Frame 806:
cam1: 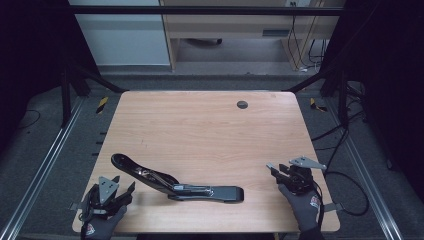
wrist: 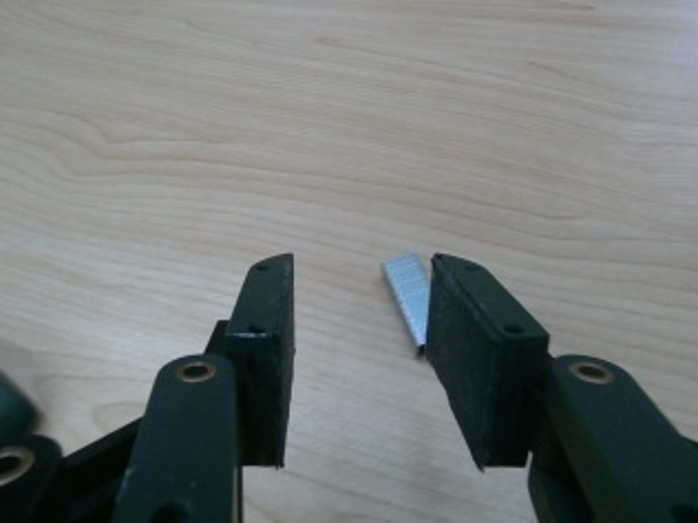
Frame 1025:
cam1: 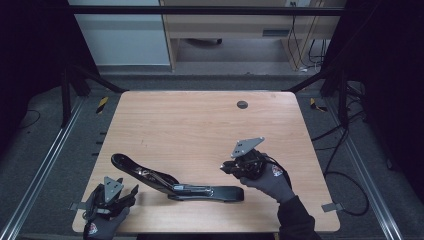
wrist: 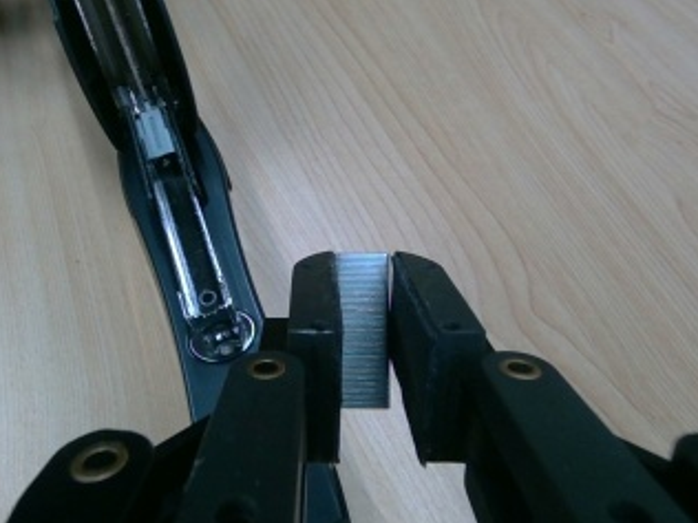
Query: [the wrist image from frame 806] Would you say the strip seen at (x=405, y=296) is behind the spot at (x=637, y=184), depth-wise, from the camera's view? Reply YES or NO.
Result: NO.
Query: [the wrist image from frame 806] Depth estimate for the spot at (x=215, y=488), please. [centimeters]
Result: About 4.8 cm.
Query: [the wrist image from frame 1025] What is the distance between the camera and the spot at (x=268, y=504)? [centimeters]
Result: About 4.7 cm.
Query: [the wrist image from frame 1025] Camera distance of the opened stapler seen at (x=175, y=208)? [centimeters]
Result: About 20.4 cm.
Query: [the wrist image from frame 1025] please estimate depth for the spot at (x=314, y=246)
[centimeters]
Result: About 24.4 cm.
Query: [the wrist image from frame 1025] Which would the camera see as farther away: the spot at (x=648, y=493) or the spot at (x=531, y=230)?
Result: The spot at (x=531, y=230).
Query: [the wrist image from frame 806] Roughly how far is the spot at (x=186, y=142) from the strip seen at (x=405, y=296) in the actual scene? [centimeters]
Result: About 14.0 cm.
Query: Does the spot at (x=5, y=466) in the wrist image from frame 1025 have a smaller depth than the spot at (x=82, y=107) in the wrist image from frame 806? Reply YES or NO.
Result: YES.
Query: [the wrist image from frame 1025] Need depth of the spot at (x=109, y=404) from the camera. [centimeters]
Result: About 20.2 cm.
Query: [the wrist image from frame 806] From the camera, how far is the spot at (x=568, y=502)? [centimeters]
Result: About 6.5 cm.
